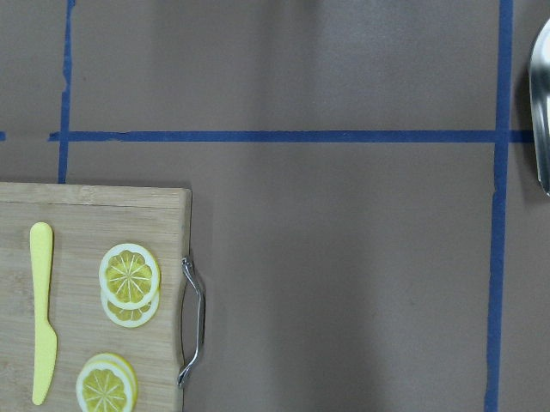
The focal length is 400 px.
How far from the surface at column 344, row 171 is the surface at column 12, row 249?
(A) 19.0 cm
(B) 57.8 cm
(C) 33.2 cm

C

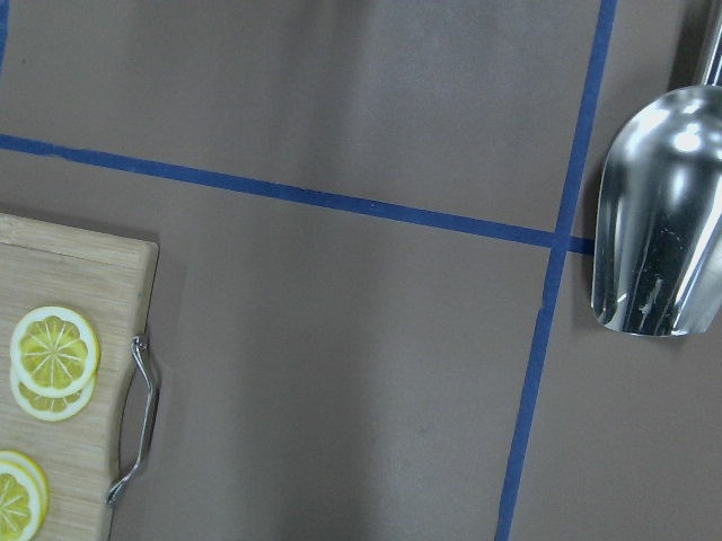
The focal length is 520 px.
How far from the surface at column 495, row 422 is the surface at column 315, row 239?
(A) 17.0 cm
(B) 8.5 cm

A

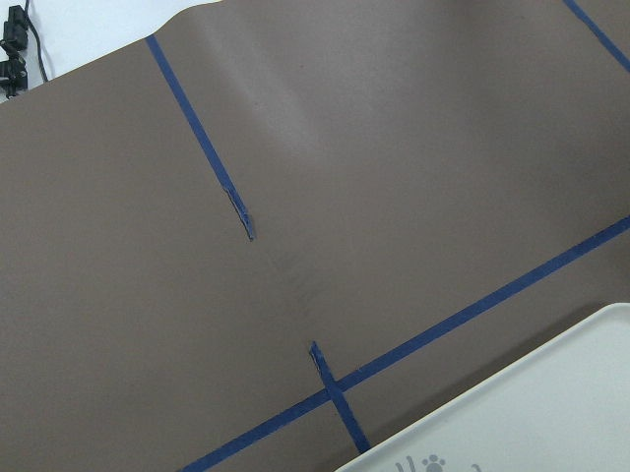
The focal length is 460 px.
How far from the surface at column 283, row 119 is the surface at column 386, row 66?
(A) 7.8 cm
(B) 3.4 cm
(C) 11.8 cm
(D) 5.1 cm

C

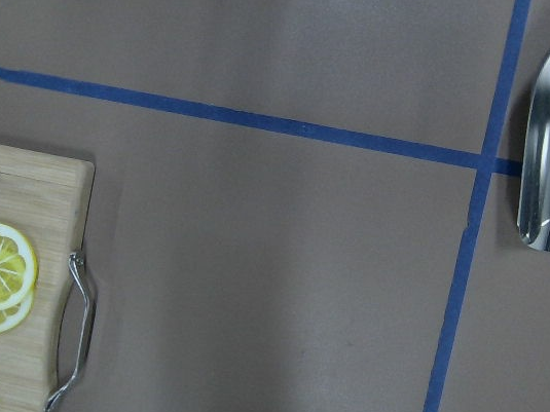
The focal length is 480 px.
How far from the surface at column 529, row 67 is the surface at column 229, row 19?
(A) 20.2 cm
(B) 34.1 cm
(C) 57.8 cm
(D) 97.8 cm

A

